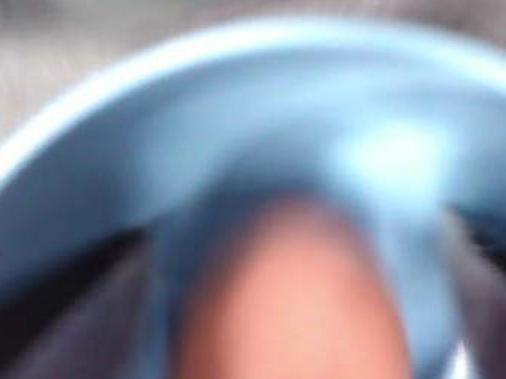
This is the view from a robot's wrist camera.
The bowl at (x=53, y=202) lies to the gripper's left.
With respect to the gripper tips, the lateral displacement of the egg at (x=288, y=336) is 0.2 centimetres to the left.
To aim directly at the bowl at (x=53, y=202), the end effector must shift, in its own camera frame, up.
